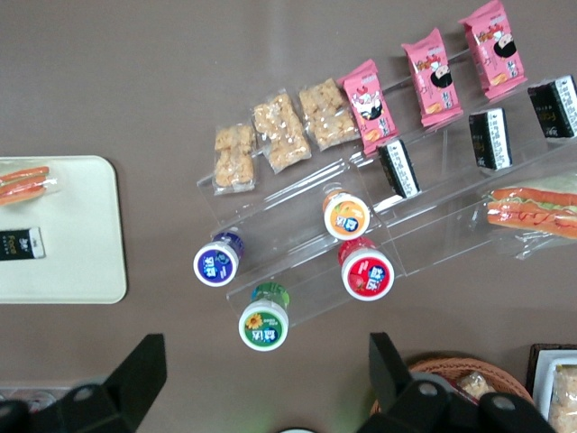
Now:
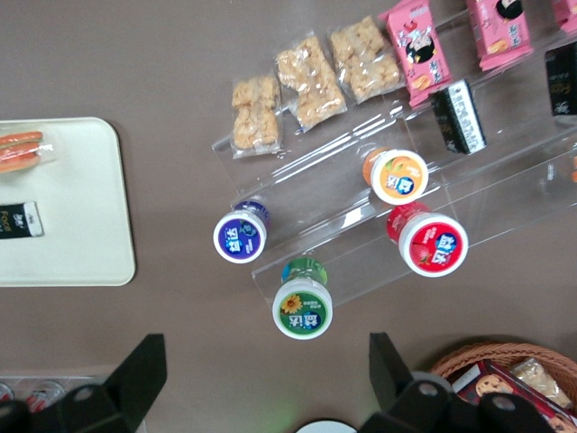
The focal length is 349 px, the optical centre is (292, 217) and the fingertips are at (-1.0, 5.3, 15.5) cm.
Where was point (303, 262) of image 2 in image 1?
[268, 286]
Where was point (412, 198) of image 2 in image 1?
[357, 235]
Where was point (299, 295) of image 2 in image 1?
[260, 314]
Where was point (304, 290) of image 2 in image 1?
[264, 309]
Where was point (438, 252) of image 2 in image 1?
[370, 280]
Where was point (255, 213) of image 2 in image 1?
[229, 244]
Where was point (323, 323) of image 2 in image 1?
[279, 337]
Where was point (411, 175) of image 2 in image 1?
[356, 216]
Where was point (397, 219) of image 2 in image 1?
[343, 252]
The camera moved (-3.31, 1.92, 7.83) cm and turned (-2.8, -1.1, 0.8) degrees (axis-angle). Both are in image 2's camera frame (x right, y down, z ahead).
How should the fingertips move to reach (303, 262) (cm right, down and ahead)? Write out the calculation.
In image 1: (268, 286)
Lens distortion: small
With the camera's turn undone = (268, 286) rotated by (2.8, 1.1, -0.8) degrees = (276, 269)
Parallax in x = 276 − 303 = -27 px
Pixels from centre = 276 − 292 = -16 px
Depth = (focal length × move right − pixels from centre × move ahead) / parallax = (349 × (-3.31) − (-16) × 7.83) / (-27) = (-1155.19 − (-125.28)) / (-27) = -1029.91 / (-27) = 38.1 cm
Right of the camera = (x − centre x) × depth / focal length = (303 − 292) × 38.1 / 349 = 1.2 cm
Down from the camera = (y − centre y) × depth / focal length = (262 − 217) × 38.1 / 349 = 4.9 cm
From the fingertips = (right, down, depth) − fingertips = (1.2, 4.9, 38.1) − (-1.0, 5.3, 15.5) = (2.2, -0.4, 22.6) cm
If I closed now, would that point be between the fingertips? no
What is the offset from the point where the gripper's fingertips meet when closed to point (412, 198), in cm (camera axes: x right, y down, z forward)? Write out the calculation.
In image 1: (357, 235)
Lens distortion: small
With the camera's turn undone = (357, 235) rotated by (2.8, 1.1, -0.8) degrees = (364, 217)
Parallax in x = 364 − 412 = -48 px
Pixels from centre = 364 − 292 = 72 px
Depth = (focal length × move right − pixels from centre × move ahead) / parallax = (349 × (-3.31) − 72 × 7.83) / (-48) = (-1155.19 − 563.76) / (-48) = -1718.95 / (-48) = 35.8 cm
Right of the camera = (x − centre x) × depth / focal length = (412 − 292) × 35.8 / 349 = 12.3 cm
Down from the camera = (y − centre y) × depth / focal length = (198 − 217) × 35.8 / 349 = -1.9 cm
From the fingertips = (right, down, depth) − fingertips = (12.3, -1.9, 35.8) − (-1.0, 5.3, 15.5) = (13.3, -7.2, 20.3) cm
If I closed now, would that point be between the fingertips? no
